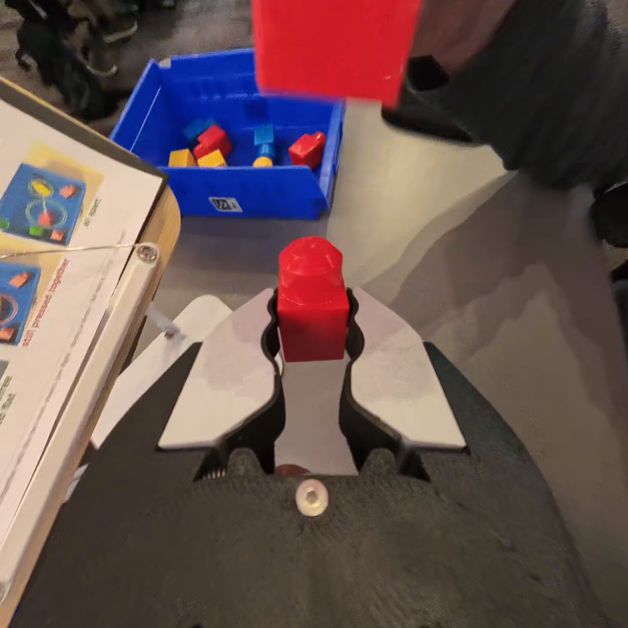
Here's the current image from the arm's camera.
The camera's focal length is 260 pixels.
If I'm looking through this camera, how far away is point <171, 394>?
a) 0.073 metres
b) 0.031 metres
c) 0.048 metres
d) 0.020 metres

a)

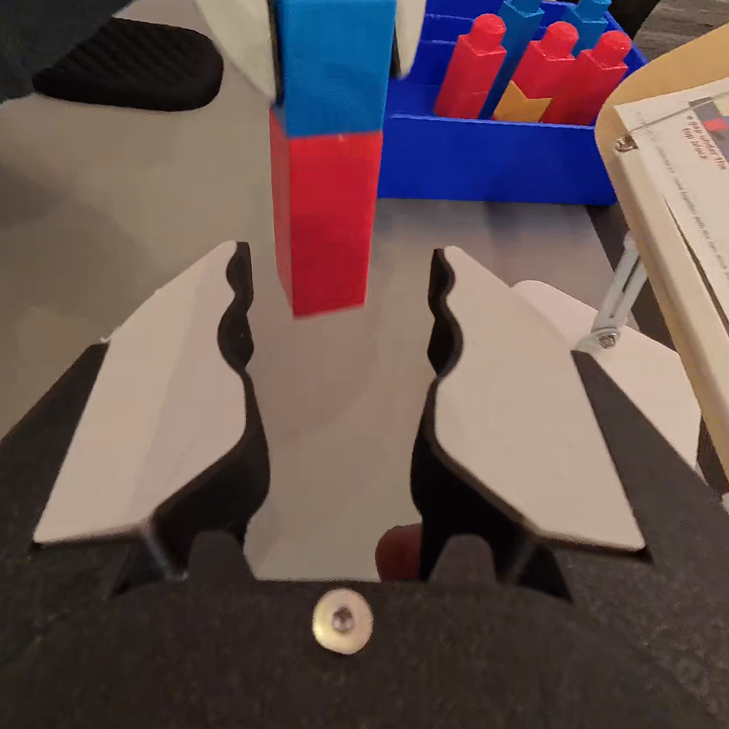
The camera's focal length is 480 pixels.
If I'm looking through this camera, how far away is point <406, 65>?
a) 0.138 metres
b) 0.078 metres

a)

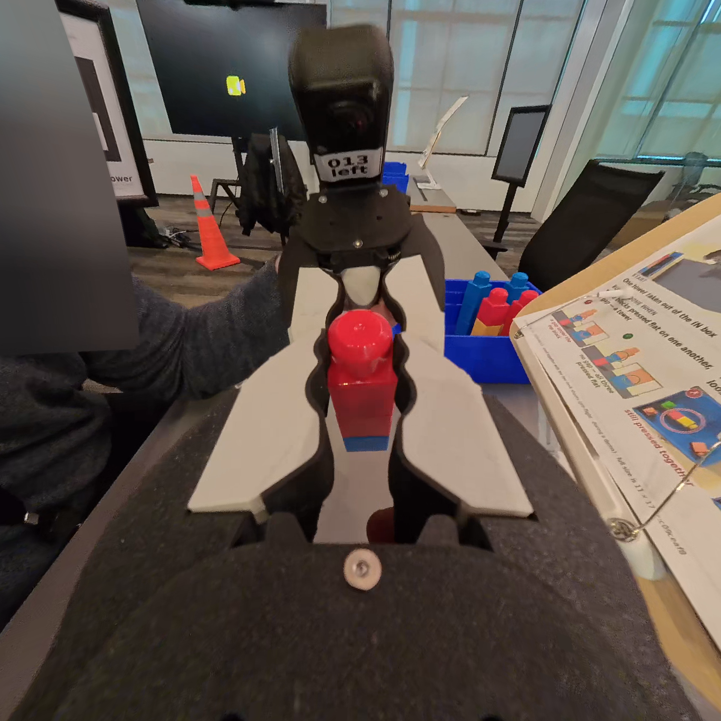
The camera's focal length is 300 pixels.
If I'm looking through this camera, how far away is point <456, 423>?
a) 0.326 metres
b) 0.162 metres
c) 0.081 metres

c)

